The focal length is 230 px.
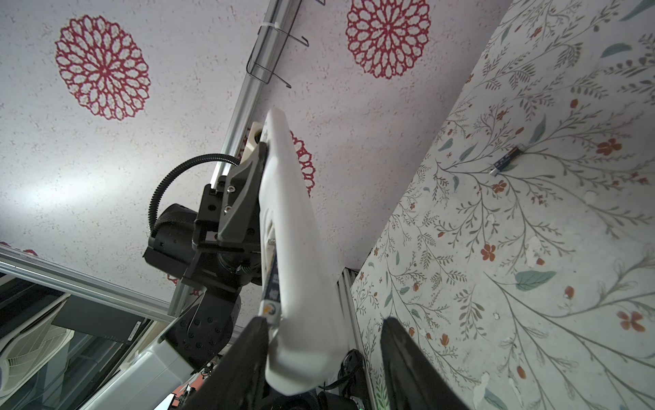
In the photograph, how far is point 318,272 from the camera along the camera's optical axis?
0.314 feet

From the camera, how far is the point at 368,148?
524mm

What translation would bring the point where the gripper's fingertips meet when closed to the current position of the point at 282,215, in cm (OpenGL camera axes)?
(-2.1, 4.3, -2.3)

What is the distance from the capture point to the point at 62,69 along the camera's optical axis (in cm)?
44.3

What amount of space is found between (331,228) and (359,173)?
14.6 cm

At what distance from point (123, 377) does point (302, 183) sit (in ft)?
0.941

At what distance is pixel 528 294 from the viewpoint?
201 millimetres

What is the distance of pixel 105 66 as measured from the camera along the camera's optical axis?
0.445 metres

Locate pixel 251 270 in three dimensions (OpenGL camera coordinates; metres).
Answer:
(-0.081, -0.072, -0.249)

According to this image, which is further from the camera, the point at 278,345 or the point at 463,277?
the point at 463,277

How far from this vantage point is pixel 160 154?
0.498 meters

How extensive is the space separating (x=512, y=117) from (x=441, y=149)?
0.402 feet

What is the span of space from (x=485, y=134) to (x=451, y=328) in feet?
0.813

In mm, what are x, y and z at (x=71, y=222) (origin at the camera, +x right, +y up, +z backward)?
(-593, -50, -532)

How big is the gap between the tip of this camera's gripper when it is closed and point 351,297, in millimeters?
446

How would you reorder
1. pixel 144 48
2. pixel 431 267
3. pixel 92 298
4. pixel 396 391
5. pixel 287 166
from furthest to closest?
pixel 92 298 → pixel 144 48 → pixel 431 267 → pixel 287 166 → pixel 396 391

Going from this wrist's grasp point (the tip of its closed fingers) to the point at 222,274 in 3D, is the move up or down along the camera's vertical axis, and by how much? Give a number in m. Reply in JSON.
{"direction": "down", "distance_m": 0.032}

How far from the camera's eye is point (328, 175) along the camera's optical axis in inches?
21.19

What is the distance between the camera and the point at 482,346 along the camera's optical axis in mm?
220

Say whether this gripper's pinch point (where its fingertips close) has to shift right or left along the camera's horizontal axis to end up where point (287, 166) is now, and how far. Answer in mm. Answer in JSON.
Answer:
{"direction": "left", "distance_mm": 22}

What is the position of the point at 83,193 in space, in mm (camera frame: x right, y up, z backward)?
(-545, 13, -514)

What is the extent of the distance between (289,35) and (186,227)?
357mm

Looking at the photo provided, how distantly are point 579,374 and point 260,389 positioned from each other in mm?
216

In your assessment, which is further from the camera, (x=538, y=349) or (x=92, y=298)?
(x=92, y=298)

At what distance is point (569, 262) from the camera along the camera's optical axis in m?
0.184

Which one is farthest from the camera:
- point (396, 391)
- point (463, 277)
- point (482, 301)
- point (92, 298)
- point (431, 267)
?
point (92, 298)
